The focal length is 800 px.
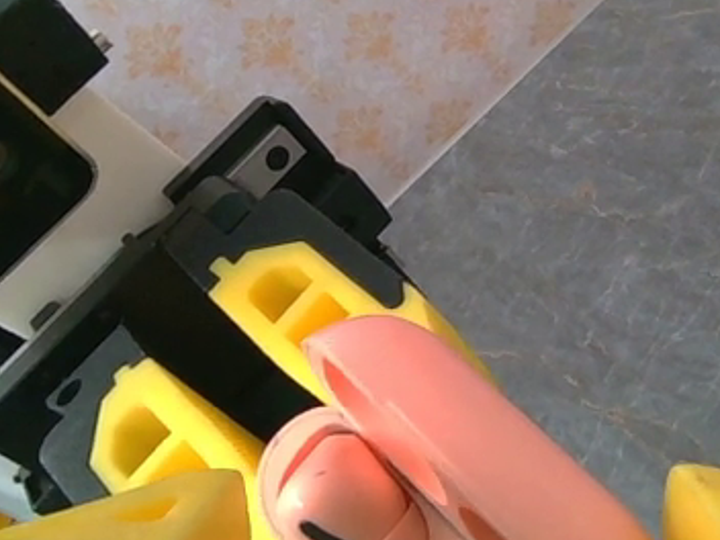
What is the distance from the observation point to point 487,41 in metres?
0.759

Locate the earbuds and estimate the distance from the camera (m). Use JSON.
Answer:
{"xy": [344, 508], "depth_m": 0.108}

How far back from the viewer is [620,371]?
0.456m

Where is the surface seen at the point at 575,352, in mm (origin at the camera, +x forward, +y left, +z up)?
(487, -133, -51)

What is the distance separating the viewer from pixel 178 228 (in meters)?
0.167

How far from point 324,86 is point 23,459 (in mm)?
606

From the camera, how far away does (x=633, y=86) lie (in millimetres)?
585

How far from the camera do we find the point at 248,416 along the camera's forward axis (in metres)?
0.184

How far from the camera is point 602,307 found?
491 mm

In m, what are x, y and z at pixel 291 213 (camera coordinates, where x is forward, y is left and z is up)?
(0.159, 0.013, 0.011)

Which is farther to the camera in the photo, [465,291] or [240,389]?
[465,291]

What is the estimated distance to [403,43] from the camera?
739mm

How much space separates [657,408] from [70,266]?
341 millimetres

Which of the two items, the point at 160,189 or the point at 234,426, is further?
the point at 160,189

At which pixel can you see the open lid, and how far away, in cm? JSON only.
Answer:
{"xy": [504, 467], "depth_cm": 9.3}

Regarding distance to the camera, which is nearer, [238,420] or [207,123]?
[238,420]

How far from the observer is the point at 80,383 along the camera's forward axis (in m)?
0.162

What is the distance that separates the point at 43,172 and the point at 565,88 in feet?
1.837
